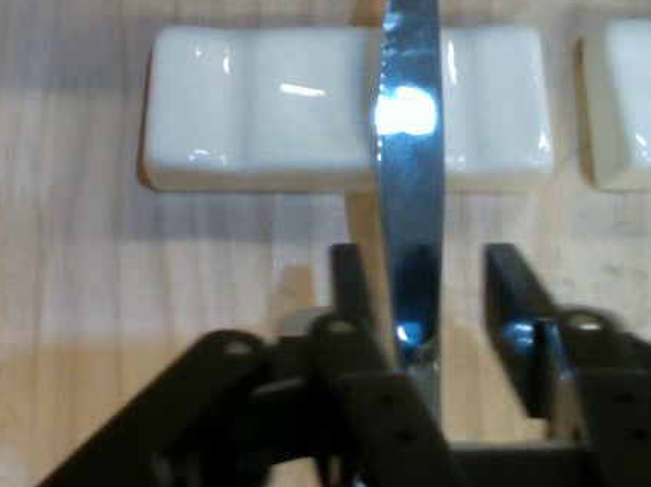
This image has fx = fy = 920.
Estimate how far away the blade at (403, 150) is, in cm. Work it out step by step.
Physical size ≈ 1.6 cm
Endpoints: (379, 151), (442, 150)
Size in the image = √((442 - 379)² + (151 - 150)²) = 63 px
Distance = focal length × physical size / size in the image = 920 × 1.6 / 63 = 23.4 cm
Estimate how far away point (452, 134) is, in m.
0.24
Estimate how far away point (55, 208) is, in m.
0.26
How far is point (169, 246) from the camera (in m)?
0.25
